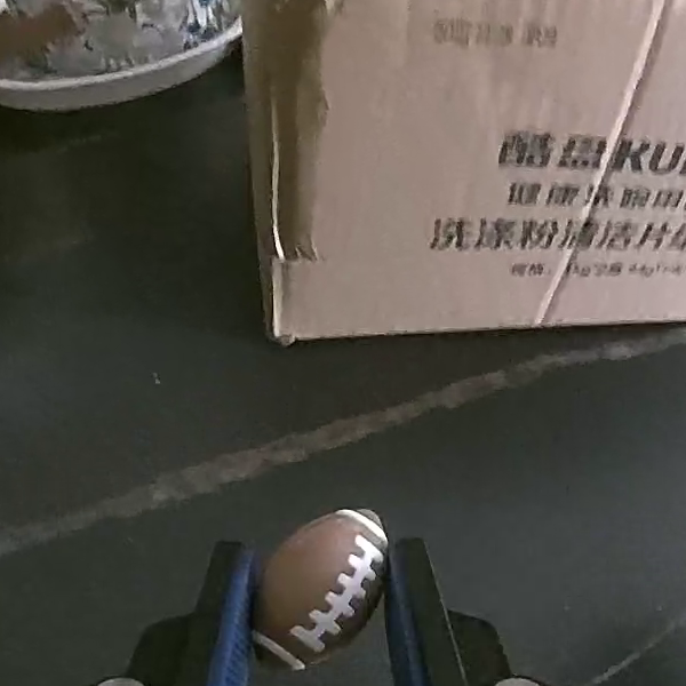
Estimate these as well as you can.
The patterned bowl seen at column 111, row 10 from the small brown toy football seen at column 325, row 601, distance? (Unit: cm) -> 34.3 cm
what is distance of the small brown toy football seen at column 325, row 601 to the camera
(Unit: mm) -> 106 mm
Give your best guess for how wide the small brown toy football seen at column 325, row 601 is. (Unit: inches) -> 0.7 in
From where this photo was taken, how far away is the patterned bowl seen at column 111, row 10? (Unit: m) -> 0.331 m
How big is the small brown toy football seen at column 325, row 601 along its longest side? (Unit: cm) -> 2.9 cm
